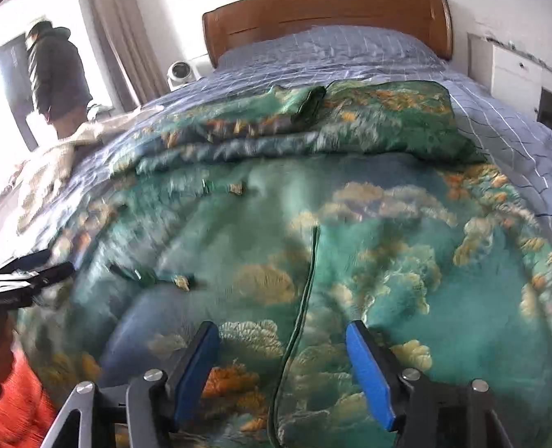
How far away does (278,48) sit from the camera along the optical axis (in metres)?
1.251

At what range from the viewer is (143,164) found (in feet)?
1.016

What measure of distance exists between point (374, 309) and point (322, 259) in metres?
0.045

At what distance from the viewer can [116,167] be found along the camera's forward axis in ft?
1.114

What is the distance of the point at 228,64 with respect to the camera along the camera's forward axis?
4.461ft

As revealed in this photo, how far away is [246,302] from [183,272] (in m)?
0.059

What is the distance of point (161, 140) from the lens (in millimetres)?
314

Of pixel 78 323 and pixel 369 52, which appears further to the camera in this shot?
pixel 369 52

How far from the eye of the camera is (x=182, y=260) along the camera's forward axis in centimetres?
18.0

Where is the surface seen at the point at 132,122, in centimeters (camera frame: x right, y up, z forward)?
(-44.8, 33.3, 65.9)

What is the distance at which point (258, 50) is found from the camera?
1.302 metres

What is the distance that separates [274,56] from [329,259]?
4.867 feet

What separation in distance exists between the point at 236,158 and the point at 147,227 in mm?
119

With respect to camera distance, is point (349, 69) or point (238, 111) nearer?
point (238, 111)

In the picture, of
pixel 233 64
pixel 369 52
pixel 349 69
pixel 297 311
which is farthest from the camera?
pixel 233 64

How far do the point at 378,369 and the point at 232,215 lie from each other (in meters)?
0.161

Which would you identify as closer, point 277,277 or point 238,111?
point 277,277

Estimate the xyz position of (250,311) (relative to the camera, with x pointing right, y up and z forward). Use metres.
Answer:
(-0.015, -0.048, 0.134)

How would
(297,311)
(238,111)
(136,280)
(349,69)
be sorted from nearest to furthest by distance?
(297,311)
(136,280)
(238,111)
(349,69)

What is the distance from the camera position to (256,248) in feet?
0.557

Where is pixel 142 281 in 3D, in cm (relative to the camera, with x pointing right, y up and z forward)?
(-10.3, -4.2, 17.1)

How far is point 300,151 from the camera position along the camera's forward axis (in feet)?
0.803
